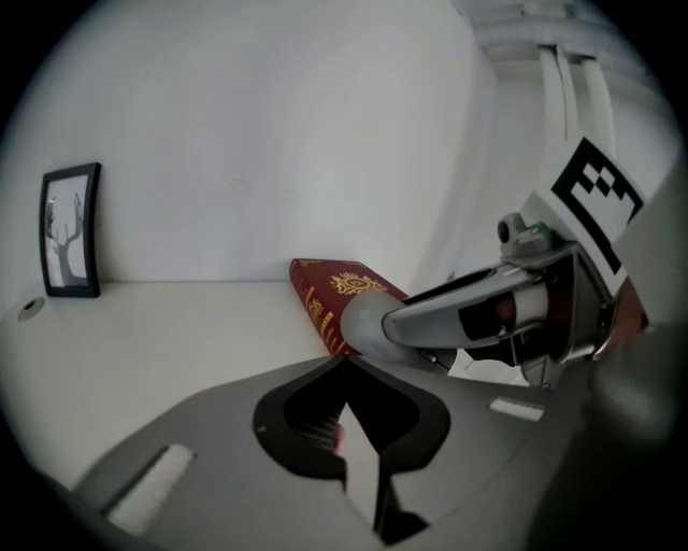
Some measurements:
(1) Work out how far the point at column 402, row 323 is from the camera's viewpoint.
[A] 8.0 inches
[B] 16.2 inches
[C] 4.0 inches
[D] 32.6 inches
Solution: [C]
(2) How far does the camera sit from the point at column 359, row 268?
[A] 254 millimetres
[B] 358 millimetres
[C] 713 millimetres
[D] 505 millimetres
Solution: [B]
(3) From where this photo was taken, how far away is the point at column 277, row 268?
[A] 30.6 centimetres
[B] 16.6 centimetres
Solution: [A]
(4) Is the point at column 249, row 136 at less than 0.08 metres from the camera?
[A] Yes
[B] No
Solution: [B]
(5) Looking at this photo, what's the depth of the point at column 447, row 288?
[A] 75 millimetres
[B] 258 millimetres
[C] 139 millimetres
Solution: [C]
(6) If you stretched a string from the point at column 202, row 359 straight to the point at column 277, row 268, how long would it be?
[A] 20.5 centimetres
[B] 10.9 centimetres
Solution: [A]
